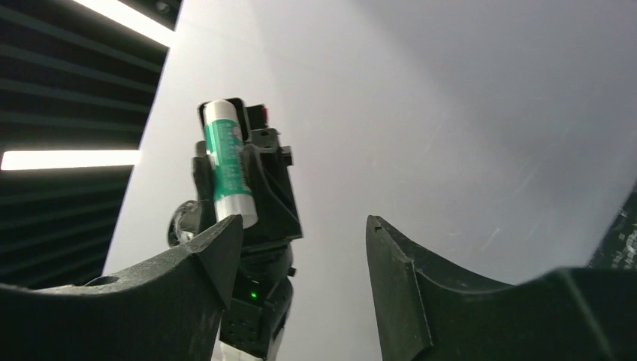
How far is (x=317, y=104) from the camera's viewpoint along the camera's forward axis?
0.678 meters

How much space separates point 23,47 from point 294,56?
5.401ft

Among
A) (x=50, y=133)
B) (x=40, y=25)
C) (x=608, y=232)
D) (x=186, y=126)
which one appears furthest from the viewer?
(x=50, y=133)

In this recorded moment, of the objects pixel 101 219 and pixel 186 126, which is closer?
pixel 186 126

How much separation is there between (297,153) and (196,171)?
1.769ft

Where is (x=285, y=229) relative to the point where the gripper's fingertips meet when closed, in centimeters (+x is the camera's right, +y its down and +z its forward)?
(-1.4, 1.2, 6.4)

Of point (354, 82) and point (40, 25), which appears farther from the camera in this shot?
point (40, 25)

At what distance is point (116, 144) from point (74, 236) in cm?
67.6

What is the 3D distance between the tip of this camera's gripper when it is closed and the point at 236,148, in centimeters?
5.7

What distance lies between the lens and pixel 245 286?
313 millimetres

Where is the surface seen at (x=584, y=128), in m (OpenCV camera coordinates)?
(0.481, -0.100, 0.582)

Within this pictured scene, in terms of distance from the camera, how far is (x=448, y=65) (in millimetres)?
618

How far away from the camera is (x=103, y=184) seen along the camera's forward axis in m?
2.256

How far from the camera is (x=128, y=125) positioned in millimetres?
2307

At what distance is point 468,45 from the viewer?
60.7 cm

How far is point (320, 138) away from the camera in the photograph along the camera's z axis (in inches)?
26.91

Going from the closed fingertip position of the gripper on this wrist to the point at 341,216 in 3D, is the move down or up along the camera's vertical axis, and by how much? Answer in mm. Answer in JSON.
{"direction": "down", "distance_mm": 51}

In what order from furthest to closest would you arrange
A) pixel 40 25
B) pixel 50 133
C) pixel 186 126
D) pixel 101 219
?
1. pixel 101 219
2. pixel 50 133
3. pixel 40 25
4. pixel 186 126

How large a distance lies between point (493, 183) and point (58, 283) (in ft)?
8.877

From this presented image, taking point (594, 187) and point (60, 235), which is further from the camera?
point (60, 235)

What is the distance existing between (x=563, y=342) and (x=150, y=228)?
2.917ft

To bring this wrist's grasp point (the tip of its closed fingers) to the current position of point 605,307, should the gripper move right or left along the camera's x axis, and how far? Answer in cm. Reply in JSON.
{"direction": "right", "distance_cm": 3.6}

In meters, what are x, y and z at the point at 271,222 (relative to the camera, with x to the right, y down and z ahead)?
(-0.030, 0.024, 0.203)

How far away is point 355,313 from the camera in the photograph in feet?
2.321

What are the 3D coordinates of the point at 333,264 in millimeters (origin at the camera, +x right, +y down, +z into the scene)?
(30, 174, 705)

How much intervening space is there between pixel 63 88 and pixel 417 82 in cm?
200.0

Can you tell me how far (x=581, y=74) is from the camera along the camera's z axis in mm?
574
